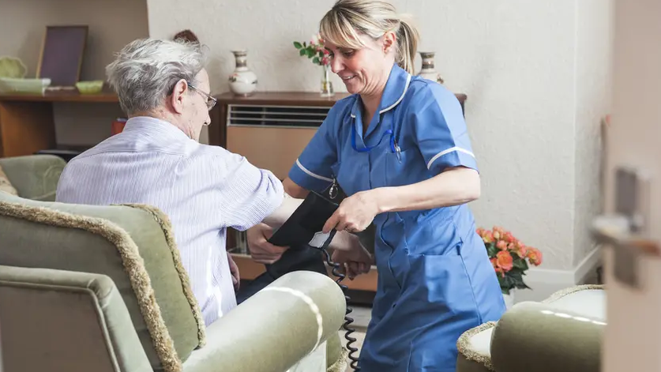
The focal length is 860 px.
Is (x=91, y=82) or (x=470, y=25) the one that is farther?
(x=91, y=82)

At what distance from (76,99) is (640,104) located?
4.07 meters

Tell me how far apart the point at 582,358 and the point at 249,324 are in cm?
66

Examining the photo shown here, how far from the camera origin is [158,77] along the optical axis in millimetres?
2008

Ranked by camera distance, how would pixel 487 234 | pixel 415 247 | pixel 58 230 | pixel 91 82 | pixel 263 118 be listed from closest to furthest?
pixel 58 230 → pixel 415 247 → pixel 487 234 → pixel 263 118 → pixel 91 82

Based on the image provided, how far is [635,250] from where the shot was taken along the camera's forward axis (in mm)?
726

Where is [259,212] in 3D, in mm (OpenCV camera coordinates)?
(-163, 60, 1983)

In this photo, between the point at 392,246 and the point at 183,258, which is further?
the point at 392,246

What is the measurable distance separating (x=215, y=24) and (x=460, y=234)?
7.59 ft

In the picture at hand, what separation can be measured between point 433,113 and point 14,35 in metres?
3.69

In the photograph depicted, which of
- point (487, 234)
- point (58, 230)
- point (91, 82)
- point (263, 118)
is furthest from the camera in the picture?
point (91, 82)

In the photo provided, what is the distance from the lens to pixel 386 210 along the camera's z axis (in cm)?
202

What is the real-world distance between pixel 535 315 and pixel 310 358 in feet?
2.04

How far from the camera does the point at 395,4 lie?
3.81 m

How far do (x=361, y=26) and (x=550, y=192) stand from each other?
182 centimetres

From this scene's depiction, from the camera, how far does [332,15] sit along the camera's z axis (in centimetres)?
220

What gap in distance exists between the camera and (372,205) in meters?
2.00

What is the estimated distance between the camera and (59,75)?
4.79 meters

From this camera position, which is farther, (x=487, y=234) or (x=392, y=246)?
(x=487, y=234)

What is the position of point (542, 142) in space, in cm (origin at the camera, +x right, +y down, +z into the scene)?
(90, -18, 368)

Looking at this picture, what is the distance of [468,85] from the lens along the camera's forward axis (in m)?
3.74

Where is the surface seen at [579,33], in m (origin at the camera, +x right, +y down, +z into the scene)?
(1.02, -0.62, 3.57)

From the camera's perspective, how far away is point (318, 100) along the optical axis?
3.71 m
